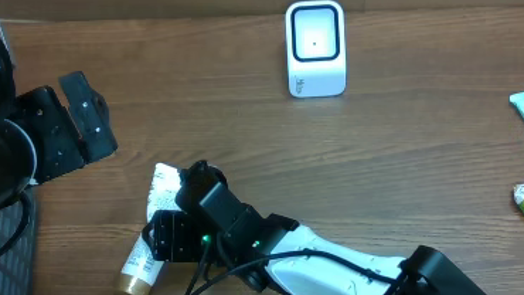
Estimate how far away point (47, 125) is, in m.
0.490
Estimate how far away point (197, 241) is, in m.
0.820
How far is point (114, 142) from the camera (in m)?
0.515
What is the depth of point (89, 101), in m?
0.504
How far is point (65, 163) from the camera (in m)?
0.500
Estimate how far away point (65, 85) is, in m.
0.506
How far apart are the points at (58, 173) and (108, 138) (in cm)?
4.7
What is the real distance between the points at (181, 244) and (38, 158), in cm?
36.2
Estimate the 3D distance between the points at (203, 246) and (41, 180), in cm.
32.6
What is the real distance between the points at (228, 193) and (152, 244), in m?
0.197
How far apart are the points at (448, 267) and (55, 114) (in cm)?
33.2
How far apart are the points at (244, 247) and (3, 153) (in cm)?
35.5
